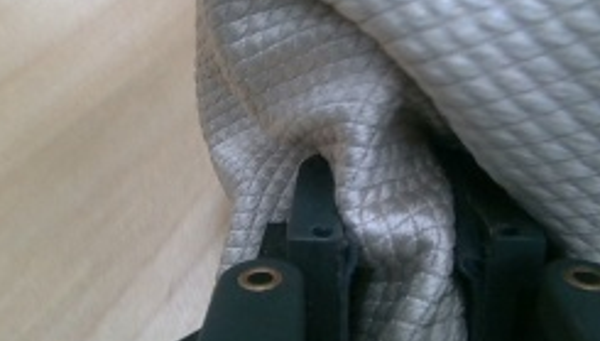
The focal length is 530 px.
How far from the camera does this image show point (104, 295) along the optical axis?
151mm

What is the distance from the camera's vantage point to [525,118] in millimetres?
71

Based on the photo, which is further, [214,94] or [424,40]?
[214,94]

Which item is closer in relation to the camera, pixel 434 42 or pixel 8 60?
pixel 434 42

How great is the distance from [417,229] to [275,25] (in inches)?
1.63

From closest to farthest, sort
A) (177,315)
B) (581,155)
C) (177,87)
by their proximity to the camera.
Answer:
1. (581,155)
2. (177,315)
3. (177,87)

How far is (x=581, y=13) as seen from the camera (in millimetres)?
65

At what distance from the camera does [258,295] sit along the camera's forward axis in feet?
0.226

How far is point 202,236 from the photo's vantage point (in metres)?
0.161

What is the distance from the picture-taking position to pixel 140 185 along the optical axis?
168mm

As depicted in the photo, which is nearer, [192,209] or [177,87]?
[192,209]

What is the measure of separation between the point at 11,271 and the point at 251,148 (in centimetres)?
8.3

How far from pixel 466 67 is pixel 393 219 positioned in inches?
1.00

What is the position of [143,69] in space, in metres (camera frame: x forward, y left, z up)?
(0.188, 0.054, 0.035)

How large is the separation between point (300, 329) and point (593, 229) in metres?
0.047

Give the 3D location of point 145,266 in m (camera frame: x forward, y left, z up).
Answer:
(0.156, 0.044, -0.027)

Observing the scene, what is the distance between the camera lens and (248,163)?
0.121m

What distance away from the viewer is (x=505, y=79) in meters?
0.070

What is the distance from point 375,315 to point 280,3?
0.174 feet

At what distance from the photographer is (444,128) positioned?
8.9 cm

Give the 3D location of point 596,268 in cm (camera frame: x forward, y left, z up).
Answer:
(7.0, -4.1, -1.3)

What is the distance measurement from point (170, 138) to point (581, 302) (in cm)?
13.9

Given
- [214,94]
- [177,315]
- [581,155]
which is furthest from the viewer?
[177,315]
